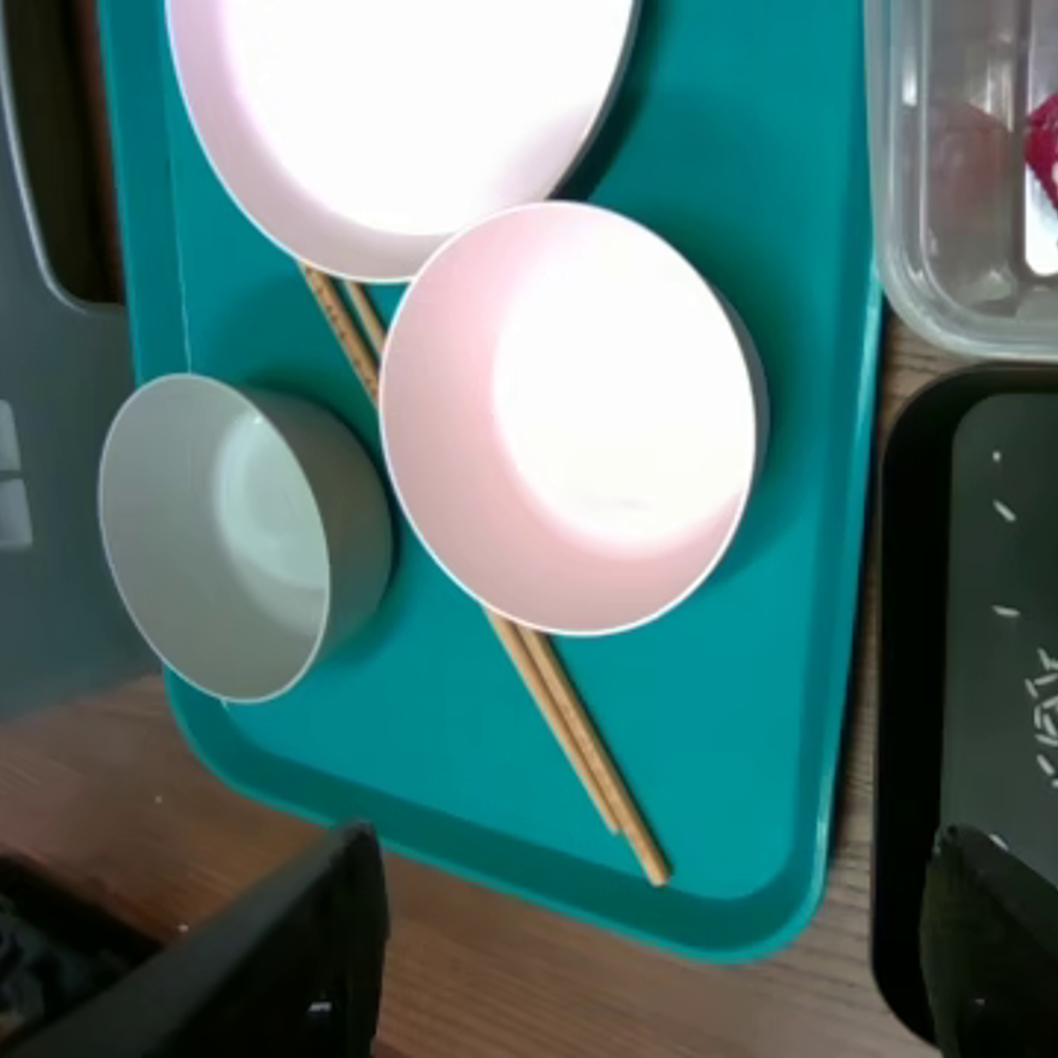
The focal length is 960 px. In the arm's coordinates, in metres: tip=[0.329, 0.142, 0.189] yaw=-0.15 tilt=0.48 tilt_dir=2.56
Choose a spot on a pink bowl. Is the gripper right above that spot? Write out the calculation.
Pink bowl: at (577, 421)
Spot straight below the gripper: (953, 507)
Gap right in the picture ≈ -0.117 m
Gap up in the picture ≈ 0.018 m
Picture right, in the arm's axes = (cos(yaw), sin(yaw)) = (cos(-0.15), sin(-0.15)) = (0.989, -0.149)
Picture up, in the arm's axes = (-sin(yaw), cos(yaw)) = (0.149, 0.989)
Move = gap right × picture right + gap up × picture up = -0.117 × (0.989, -0.149) + 0.018 × (0.149, 0.989) = (-0.113, 0.035) m
Goal = tip + move = (0.329, 0.142) + (-0.113, 0.035) = (0.216, 0.177) m
Distance to move = √((-0.113)² + 0.035²) = 0.118 m
Lined up (within 0.02 m)? 0.118 ≥ 0.02, so no
